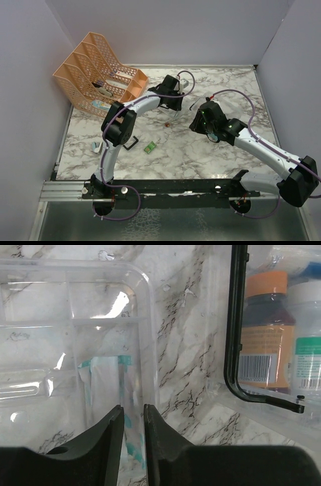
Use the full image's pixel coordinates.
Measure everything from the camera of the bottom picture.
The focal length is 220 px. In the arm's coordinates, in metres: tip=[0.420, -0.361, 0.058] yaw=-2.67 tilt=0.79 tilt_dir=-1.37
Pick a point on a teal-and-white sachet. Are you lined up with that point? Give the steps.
Teal-and-white sachet: pixel (100, 390)
Going straight down, the gripper lands at: (126, 402)
Error right in the picture ≈ -0.020 m
Error up in the picture ≈ 0.009 m
Picture right, in the arm's axes = (cos(yaw), sin(yaw)) = (cos(-2.67), sin(-2.67)) = (-0.891, -0.454)
Picture up, in the arm's axes = (-sin(yaw), cos(yaw)) = (0.454, -0.891)
Move = error right * picture right + error up * picture up = -0.020 * (-0.891, -0.454) + 0.009 * (0.454, -0.891) = (0.022, 0.001) m
Goal = tip + move = (0.420, -0.361) + (0.022, 0.001) = (0.442, -0.360) m
Length of the move = sqrt(0.022^2 + 0.001^2) = 0.022 m
Lined up (within 0.02 m)? 0.022 >= 0.02, so no
